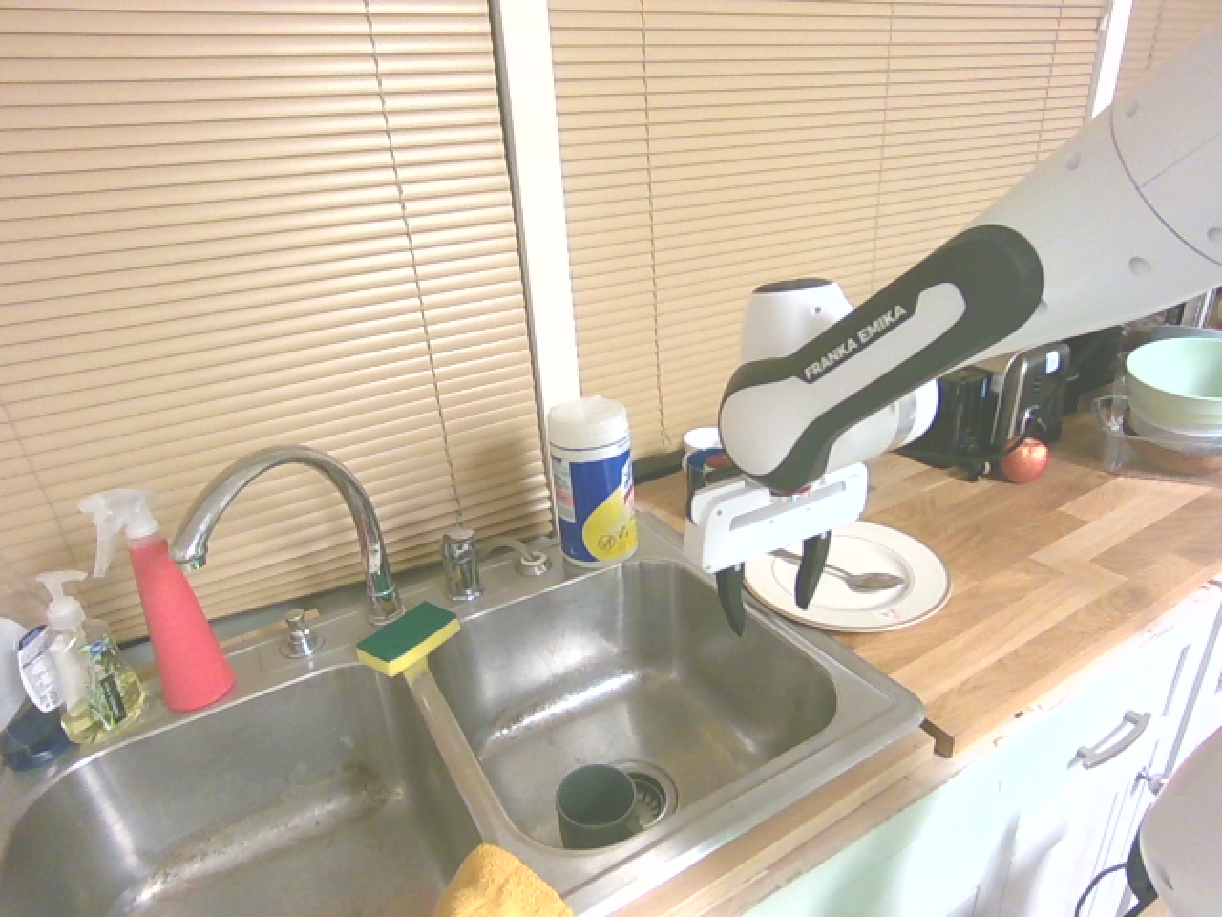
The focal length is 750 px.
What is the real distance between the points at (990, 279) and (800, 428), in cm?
15.3
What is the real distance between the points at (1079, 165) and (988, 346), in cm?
9.9
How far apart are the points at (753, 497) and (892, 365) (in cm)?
25.5
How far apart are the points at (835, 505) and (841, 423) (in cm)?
27.1
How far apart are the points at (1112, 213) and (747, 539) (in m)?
0.41
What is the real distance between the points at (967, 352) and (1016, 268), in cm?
5.1
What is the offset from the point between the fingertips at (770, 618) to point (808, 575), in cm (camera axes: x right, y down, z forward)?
3.8, -4.5, -0.8
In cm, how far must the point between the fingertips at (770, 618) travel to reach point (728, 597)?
7.1
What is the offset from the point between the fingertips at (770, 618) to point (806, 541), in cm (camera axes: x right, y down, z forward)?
3.3, -8.2, -1.8
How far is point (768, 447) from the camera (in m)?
0.53
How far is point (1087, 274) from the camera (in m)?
0.39
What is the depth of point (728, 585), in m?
0.74
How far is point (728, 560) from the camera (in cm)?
70.5
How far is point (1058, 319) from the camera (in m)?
0.41
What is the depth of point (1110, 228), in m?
0.38
